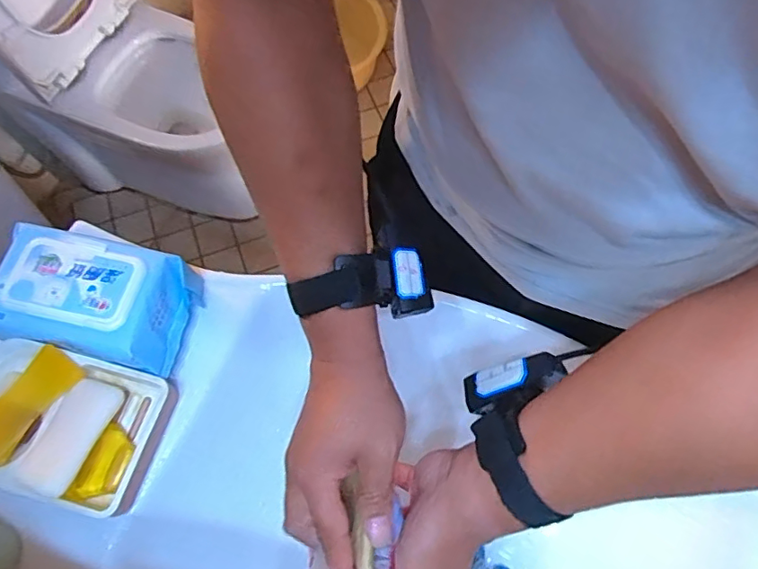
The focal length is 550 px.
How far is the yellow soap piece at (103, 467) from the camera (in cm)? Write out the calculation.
Endpoints: (120, 424), (73, 502)
Actual span ≈ 8.2 cm
Span in the image = √((120 - 73)² + (502 - 424)²) = 91 px
Depth = focal length × actual span / span in the image = 550 × 8.2 / 91 = 49.6 cm
